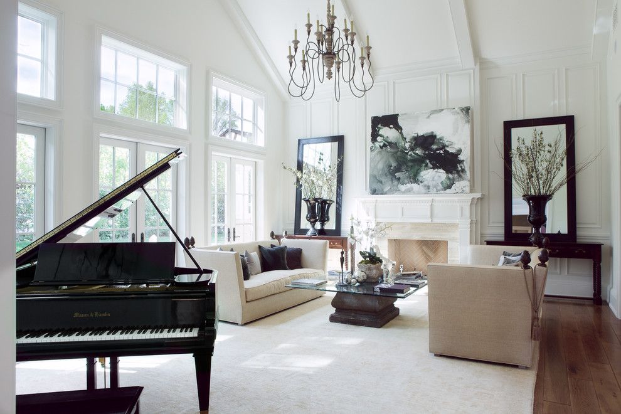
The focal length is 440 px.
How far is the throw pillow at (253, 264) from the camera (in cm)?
551.6
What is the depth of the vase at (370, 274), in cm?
485.5
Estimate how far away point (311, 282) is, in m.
4.844
